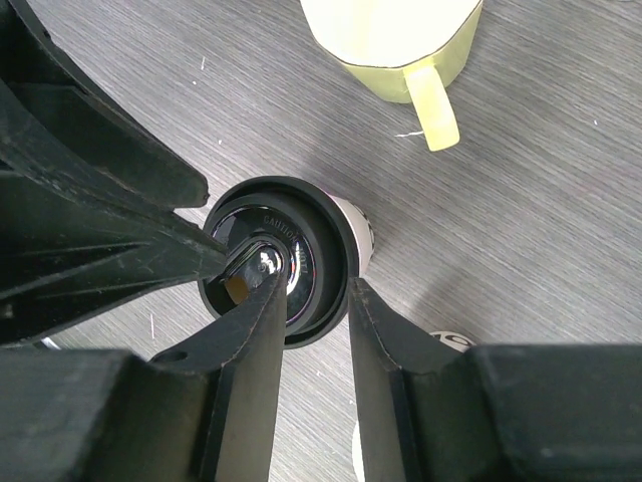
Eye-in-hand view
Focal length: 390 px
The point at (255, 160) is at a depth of 32.3 centimeters.
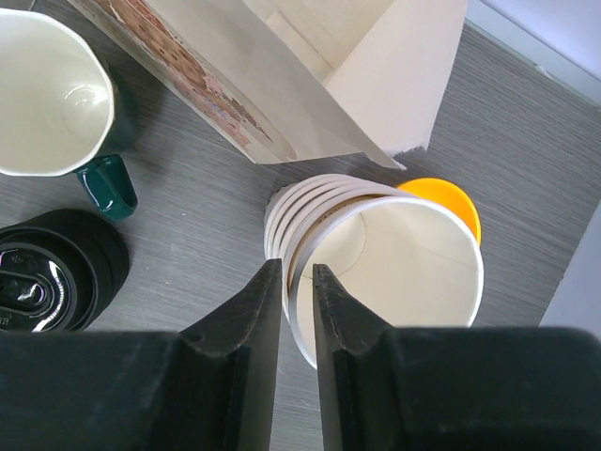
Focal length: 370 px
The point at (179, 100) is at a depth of 30.5 centimeters.
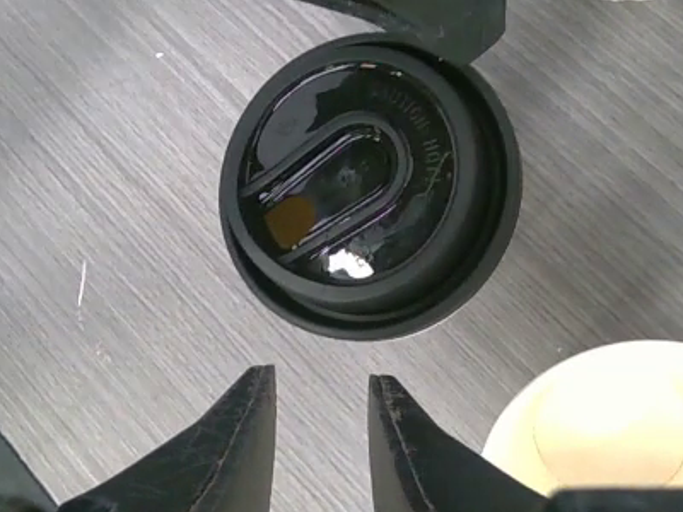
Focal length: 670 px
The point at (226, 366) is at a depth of 32.8 centimeters.
